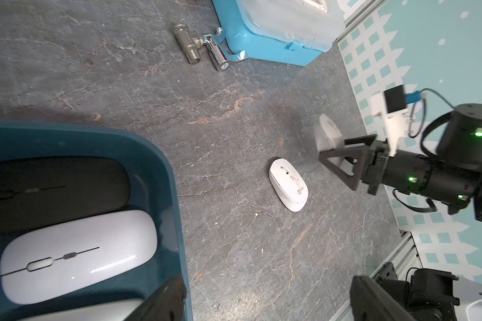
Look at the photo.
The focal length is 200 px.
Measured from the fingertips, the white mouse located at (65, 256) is 19.2 cm away.
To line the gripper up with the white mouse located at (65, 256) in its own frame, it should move 17.3 cm to the left and 5.1 cm down.
